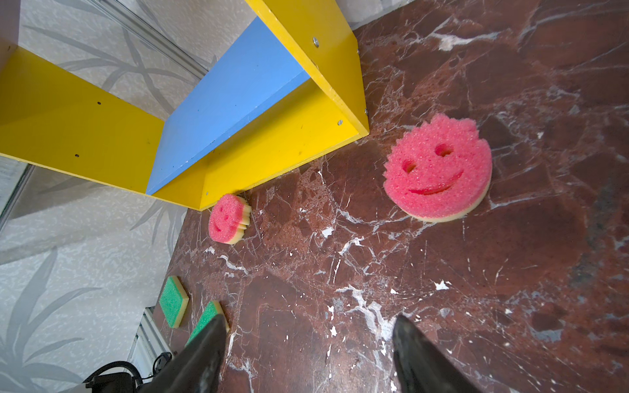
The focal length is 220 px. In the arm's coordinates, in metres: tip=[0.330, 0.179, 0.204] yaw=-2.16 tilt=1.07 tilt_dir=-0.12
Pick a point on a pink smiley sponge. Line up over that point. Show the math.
Pink smiley sponge: at (439, 170)
Where the gripper would land: (423, 312)
Gap right in the picture ≈ 0.051 m
Gap up in the picture ≈ 0.123 m
Picture right, in the arm's axes = (cos(yaw), sin(yaw)) = (cos(-2.16), sin(-2.16)) = (-0.556, -0.831)
Picture up, in the arm's axes = (-sin(yaw), cos(yaw)) = (0.831, -0.556)
Move = gap right × picture right + gap up × picture up = 0.051 × (-0.556, -0.831) + 0.123 × (0.831, -0.556) = (0.074, -0.111) m
New position = tip + move = (0.330, 0.179) + (0.074, -0.111) = (0.404, 0.068) m
Length of the move = √(0.074² + (-0.111)²) = 0.133 m
Lined up to begin with (within 0.02 m)? 0.133 ≥ 0.02, so no
